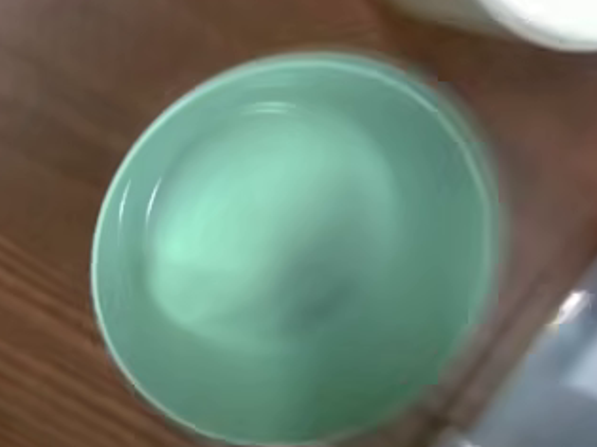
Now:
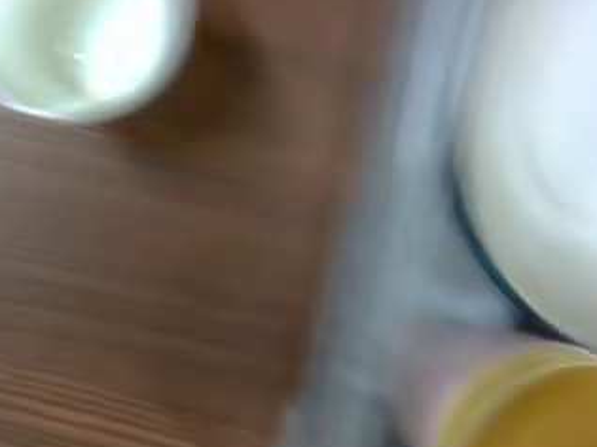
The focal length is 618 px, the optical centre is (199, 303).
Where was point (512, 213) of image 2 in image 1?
out of view
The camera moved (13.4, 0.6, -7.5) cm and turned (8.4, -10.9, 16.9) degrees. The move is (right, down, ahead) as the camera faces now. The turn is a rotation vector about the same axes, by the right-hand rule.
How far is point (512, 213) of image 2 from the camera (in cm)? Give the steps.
Same point in image 1: out of view, so can't triangulate
Depth ≈ 25.2 cm
